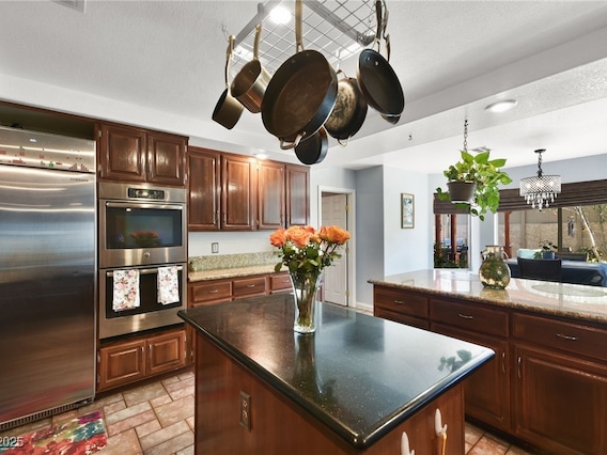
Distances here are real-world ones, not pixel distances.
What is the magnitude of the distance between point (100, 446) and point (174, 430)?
1.47ft

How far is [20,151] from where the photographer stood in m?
2.17

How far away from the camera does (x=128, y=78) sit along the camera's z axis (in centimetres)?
223

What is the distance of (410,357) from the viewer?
114cm

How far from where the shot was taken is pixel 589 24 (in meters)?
1.61

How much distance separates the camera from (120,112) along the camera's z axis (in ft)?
8.52

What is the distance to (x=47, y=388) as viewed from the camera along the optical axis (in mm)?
2284

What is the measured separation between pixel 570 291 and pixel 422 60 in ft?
6.36

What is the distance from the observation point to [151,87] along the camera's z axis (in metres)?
2.36

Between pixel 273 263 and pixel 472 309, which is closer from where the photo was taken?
pixel 472 309

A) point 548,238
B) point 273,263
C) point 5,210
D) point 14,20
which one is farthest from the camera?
point 548,238

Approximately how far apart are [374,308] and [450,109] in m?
1.75

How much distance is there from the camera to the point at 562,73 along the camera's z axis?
1780 millimetres

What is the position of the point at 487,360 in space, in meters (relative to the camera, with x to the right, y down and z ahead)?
(0.68, 0.49, 1.11)

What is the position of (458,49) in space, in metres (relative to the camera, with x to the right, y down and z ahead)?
(0.97, -1.11, 1.86)

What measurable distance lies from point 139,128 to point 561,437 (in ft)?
12.5

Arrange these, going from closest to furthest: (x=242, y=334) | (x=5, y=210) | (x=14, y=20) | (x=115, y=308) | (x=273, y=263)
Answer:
(x=242, y=334) → (x=14, y=20) → (x=5, y=210) → (x=115, y=308) → (x=273, y=263)

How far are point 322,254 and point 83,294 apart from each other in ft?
7.15

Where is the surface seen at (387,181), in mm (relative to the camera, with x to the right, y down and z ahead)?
(1436, -793, 5123)

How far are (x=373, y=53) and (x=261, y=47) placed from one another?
3.41ft

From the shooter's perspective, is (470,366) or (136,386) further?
(136,386)

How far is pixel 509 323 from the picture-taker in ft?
6.26

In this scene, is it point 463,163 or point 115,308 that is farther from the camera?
point 115,308
